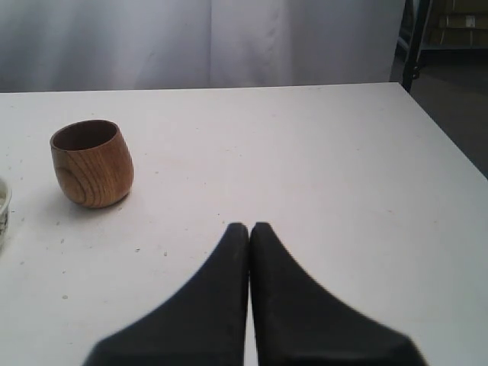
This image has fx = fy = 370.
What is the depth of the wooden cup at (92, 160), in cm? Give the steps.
Real span ≈ 9.9 cm
Endpoints: (82, 121), (104, 207)
Span in the image = sqrt((104 - 82)^2 + (207 - 121)^2) = 89 px
Depth = focal length * real span / span in the image = 370 * 9.9 / 89 = 41.2 cm
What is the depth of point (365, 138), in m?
0.56
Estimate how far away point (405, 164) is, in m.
0.50
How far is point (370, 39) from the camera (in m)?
0.86
